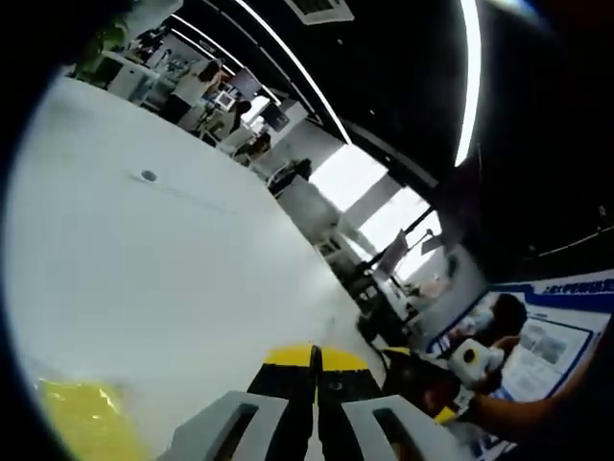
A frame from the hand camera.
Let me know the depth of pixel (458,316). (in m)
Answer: 3.464 metres.
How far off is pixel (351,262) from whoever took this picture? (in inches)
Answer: 87.2 inches.
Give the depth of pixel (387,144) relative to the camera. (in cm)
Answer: 391.3 centimetres.
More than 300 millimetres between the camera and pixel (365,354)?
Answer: Yes.
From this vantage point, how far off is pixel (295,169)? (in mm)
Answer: 3693 millimetres.
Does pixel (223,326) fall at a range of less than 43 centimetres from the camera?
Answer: Yes.
